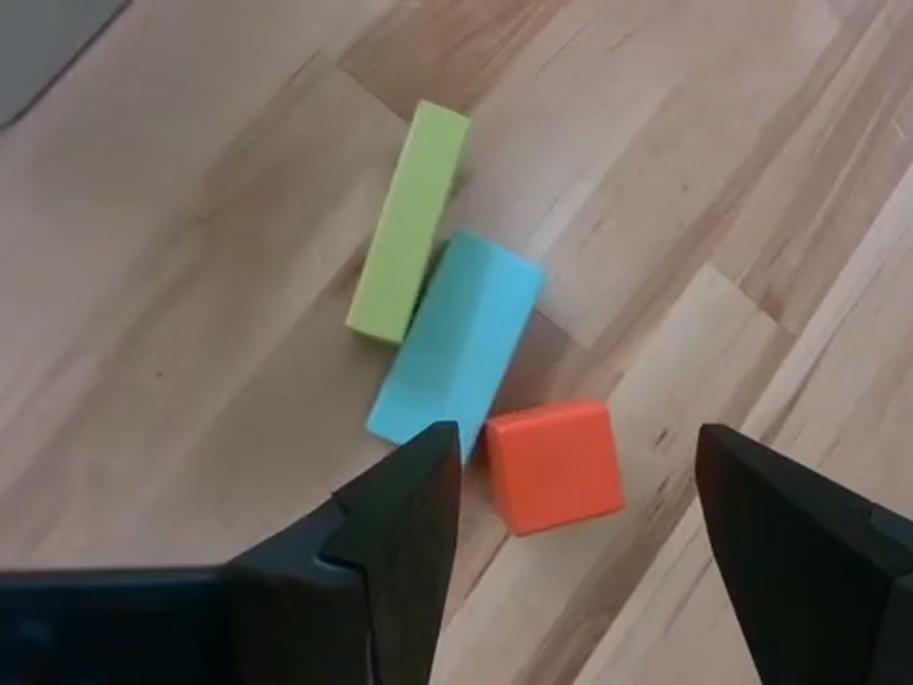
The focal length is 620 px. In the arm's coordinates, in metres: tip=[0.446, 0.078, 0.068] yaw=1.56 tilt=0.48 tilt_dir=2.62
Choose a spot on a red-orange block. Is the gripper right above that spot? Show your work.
Red-orange block: pixel (548, 444)
Spot straight below the gripper: (529, 435)
Error right in the picture ~ 0.005 m
Error up in the picture ~ -0.002 m
Picture right, in the arm's axes = (cos(yaw), sin(yaw)) = (cos(1.56), sin(1.56)) = (0.011, 1.000)
Picture up, in the arm's axes = (-sin(yaw), cos(yaw)) = (-1.000, 0.011)
Move = error right * picture right + error up * picture up = 0.005 * (0.011, 1.000) + (-0.002) * (-1.000, 0.011) = (0.002, 0.005) m
Target = tip + move = (0.446, 0.078) + (0.002, 0.005) = (0.448, 0.083) m
Length of the move = sqrt(0.002**2 + 0.005**2) = 0.005 m
Lined up (within 0.02 m)? 0.005 < 0.02, so yes
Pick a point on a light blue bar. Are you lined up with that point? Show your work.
Light blue bar: pixel (472, 314)
Spot straight below the gripper: (529, 435)
Error right in the picture ~ -0.013 m
Error up in the picture ~ 0.033 m
Picture right, in the arm's axes = (cos(yaw), sin(yaw)) = (cos(1.56), sin(1.56)) = (0.011, 1.000)
Picture up, in the arm's axes = (-sin(yaw), cos(yaw)) = (-1.000, 0.011)
Move = error right * picture right + error up * picture up = -0.013 * (0.011, 1.000) + 0.033 * (-1.000, 0.011) = (-0.033, -0.013) m
Target = tip + move = (0.446, 0.078) + (-0.033, -0.013) = (0.413, 0.065) m
Length of the move = sqrt((-0.033)**2 + (-0.013)**2) = 0.035 m
Lined up (within 0.02 m)? 0.035 >= 0.02, so no
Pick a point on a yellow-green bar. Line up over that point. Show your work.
Yellow-green bar: pixel (402, 248)
Spot straight below the gripper: (529, 435)
Error right in the picture ~ -0.033 m
Error up in the picture ~ 0.048 m
Picture right, in the arm's axes = (cos(yaw), sin(yaw)) = (cos(1.56), sin(1.56)) = (0.011, 1.000)
Picture up, in the arm's axes = (-sin(yaw), cos(yaw)) = (-1.000, 0.011)
Move = error right * picture right + error up * picture up = -0.033 * (0.011, 1.000) + 0.048 * (-1.000, 0.011) = (-0.048, -0.032) m
Target = tip + move = (0.446, 0.078) + (-0.048, -0.032) = (0.398, 0.046) m
Length of the move = sqrt((-0.048)**2 + (-0.032)**2) = 0.058 m
Lined up before moving (within 0.02 m)? 0.058 >= 0.02, so no
